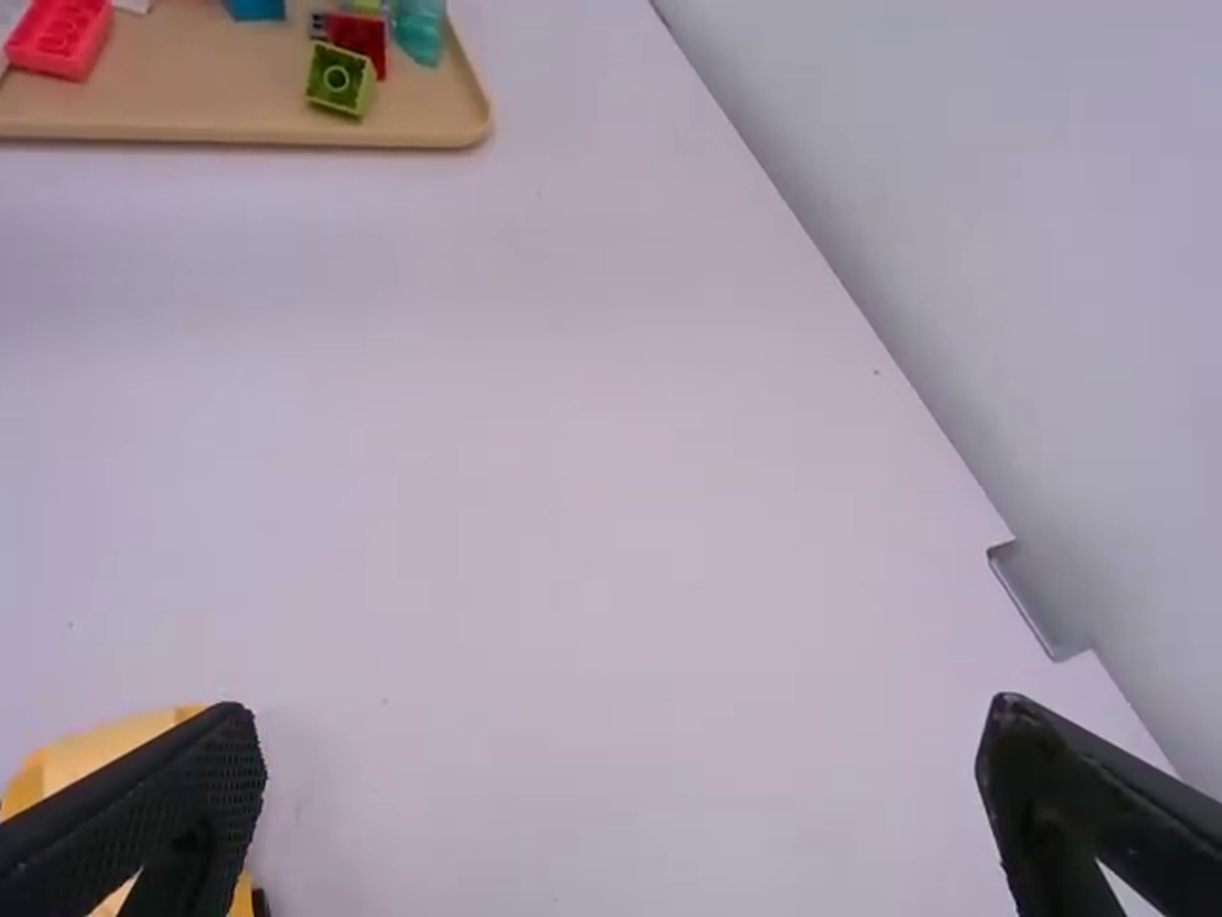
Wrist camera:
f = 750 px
* **required jaw opening for the block at [340, 81]:** 0.04 meters
